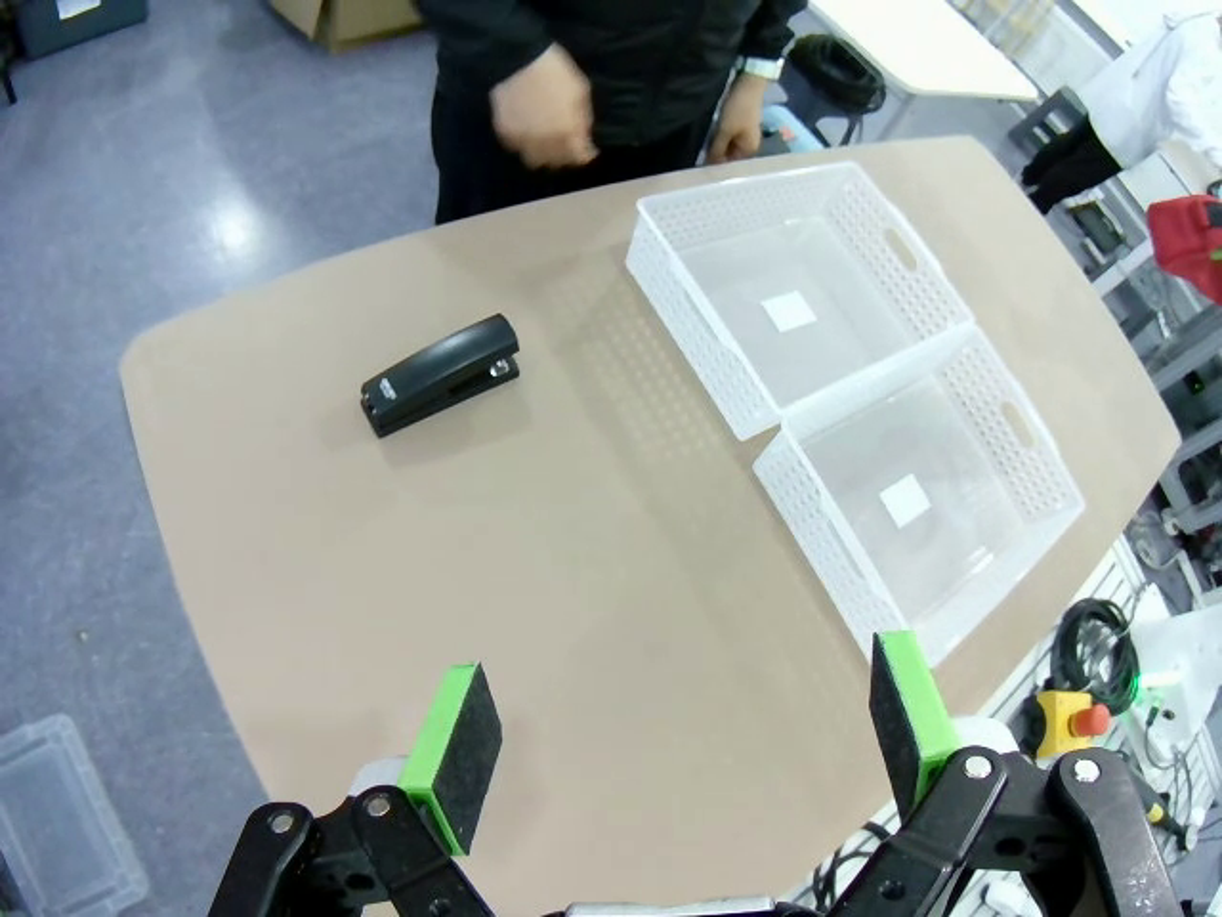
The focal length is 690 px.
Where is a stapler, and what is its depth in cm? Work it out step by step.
Position in the image: (442, 373)
Edge pixels: (363, 411), (516, 340)
Apparent size = √((516 − 363)² + (411 − 340)²) = 169 px
Actual size ≈ 11.7 cm
Distance = focal length × actual size ÷ apparent size = 690 × 11.7 ÷ 169 = 47.8 cm
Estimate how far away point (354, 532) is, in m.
0.45
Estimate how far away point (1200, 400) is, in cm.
190.4
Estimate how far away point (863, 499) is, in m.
0.58
